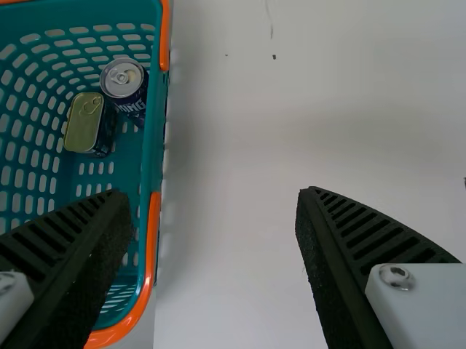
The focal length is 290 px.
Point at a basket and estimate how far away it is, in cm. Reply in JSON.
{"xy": [57, 43], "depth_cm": 40.0}
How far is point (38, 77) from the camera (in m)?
0.423
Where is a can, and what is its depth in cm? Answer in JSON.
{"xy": [124, 76], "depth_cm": 33.6}
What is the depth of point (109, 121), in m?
0.470
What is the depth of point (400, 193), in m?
0.288
